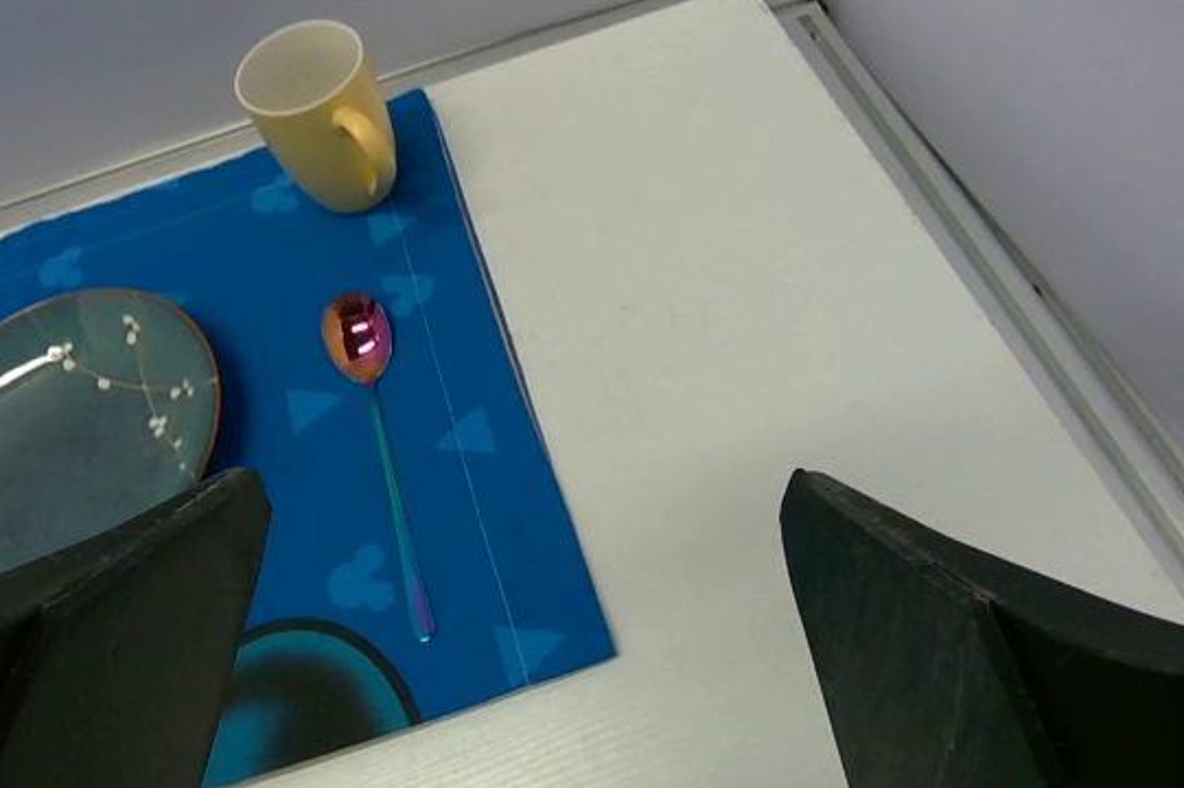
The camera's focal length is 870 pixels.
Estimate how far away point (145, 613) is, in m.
0.104
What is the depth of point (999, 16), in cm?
46.4
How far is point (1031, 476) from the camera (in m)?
0.406
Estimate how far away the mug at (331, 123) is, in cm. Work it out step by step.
Real size ~ 11.7 cm
Edges: (278, 32), (377, 202)
Apparent size = sqrt((377 - 278)**2 + (202 - 32)**2) = 197 px
Depth = focal length * real size / apparent size = 870 * 11.7 / 197 = 51.7 cm
